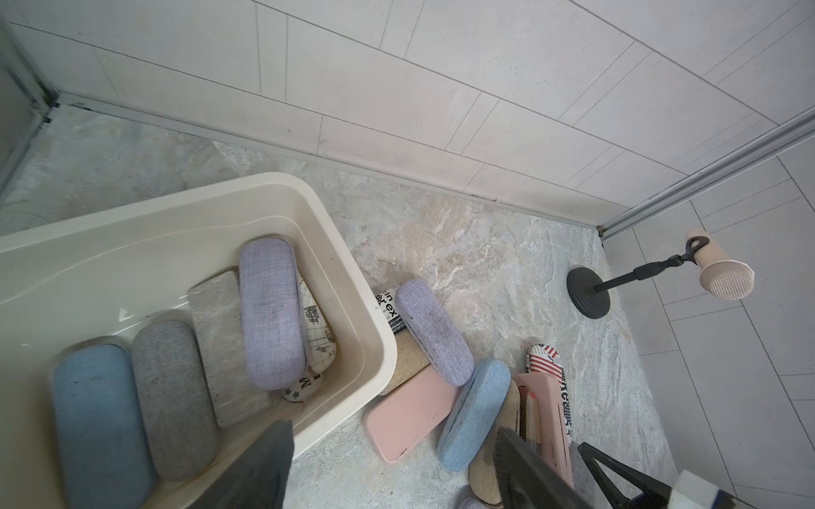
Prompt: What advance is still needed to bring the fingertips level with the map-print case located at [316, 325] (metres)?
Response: 0.216 m.

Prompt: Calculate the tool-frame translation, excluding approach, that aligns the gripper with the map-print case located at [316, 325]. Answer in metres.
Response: Left by 0.097 m; down by 0.128 m.

